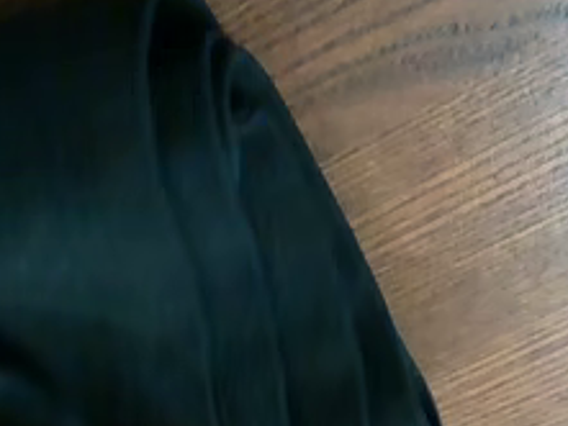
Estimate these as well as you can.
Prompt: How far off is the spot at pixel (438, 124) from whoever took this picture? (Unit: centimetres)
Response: around 18.0 cm

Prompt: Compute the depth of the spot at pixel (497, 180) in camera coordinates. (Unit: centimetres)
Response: around 18.6 cm

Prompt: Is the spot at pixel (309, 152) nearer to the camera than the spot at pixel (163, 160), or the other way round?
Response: the spot at pixel (163, 160)

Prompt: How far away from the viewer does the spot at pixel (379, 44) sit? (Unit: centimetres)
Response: around 17.2 cm

